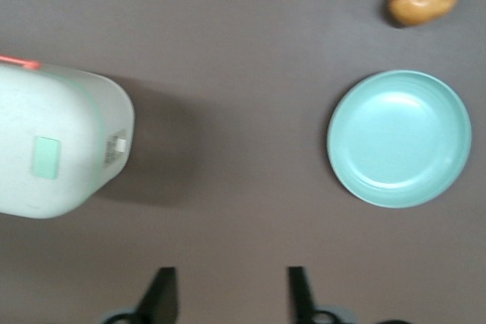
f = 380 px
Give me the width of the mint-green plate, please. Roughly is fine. Approximately 8 inches.
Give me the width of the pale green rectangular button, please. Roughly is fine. Approximately 1 inch.
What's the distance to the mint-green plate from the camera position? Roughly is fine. Approximately 22 inches.
